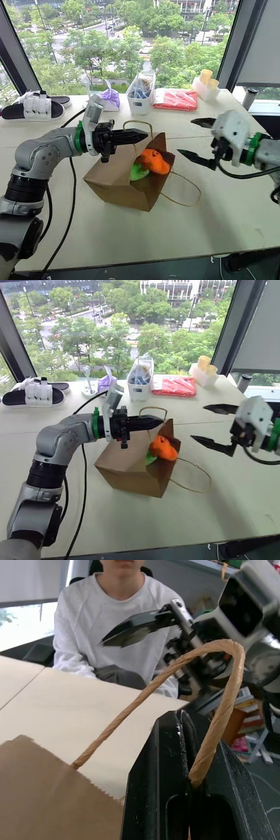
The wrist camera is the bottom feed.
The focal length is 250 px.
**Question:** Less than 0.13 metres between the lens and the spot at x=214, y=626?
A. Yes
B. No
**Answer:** B.

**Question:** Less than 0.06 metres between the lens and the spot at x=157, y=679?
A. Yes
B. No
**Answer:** B.

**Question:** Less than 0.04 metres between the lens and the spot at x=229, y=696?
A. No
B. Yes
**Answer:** A.

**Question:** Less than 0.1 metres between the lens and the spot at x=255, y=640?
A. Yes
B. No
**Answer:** B.

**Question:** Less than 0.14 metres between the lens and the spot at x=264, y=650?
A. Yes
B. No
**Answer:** B.

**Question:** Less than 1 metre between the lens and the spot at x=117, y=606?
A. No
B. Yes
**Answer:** B.

